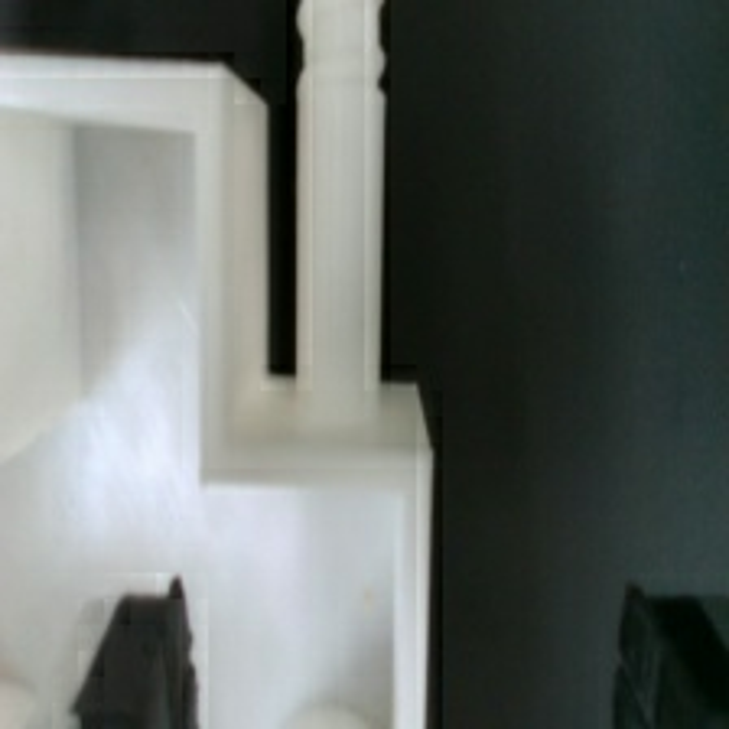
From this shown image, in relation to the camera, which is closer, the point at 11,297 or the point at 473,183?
the point at 11,297

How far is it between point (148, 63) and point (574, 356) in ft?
0.298

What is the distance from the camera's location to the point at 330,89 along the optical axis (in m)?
0.082

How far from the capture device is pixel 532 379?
0.347 ft

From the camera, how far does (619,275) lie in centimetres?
10.4

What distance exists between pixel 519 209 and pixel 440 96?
0.066 ft

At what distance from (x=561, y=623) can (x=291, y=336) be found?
6.7cm

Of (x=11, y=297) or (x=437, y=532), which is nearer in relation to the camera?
(x=11, y=297)

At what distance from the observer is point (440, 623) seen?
0.365 ft

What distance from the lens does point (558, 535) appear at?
0.358 feet

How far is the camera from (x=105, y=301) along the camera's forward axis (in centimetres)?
10.3

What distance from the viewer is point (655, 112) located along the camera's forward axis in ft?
0.330

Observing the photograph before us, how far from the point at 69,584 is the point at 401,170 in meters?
0.085

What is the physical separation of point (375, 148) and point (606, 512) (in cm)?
6.6

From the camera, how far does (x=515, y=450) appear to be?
0.107m

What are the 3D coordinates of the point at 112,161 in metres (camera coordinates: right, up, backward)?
(-0.050, 0.022, -0.100)

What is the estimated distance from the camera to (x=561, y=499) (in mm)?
108

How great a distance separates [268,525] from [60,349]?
0.043 meters

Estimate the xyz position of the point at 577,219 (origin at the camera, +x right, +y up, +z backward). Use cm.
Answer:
(4.1, 1.6, -10.3)

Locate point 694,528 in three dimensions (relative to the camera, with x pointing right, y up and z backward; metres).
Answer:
(0.068, -0.020, -0.109)
